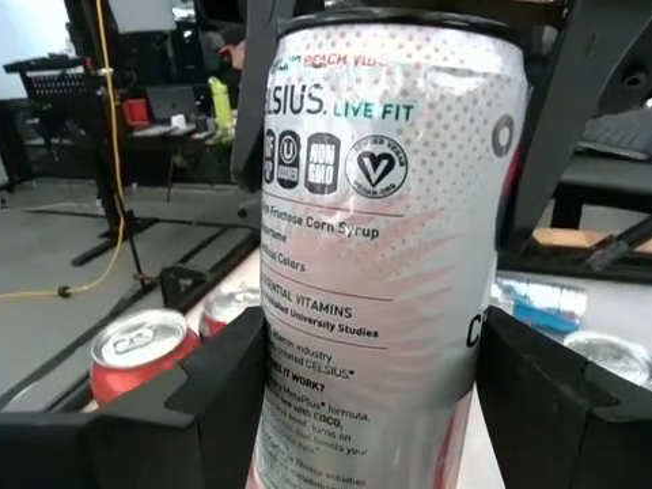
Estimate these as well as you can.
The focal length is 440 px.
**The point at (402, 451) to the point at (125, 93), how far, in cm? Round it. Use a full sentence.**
The straight-line distance between the point at (402, 451) and the point at (125, 93) is 277 cm.

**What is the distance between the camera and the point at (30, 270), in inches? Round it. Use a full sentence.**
Looking through the camera, the point at (30, 270) is about 105 in away.

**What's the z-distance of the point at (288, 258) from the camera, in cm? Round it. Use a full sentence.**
Relative to the camera, the point at (288, 258) sits at a depth of 9 cm.

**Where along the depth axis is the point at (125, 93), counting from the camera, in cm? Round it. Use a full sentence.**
The depth of the point at (125, 93) is 245 cm.

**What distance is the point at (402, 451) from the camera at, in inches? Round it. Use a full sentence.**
The depth of the point at (402, 451) is 4 in.

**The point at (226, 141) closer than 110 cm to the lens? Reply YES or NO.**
NO

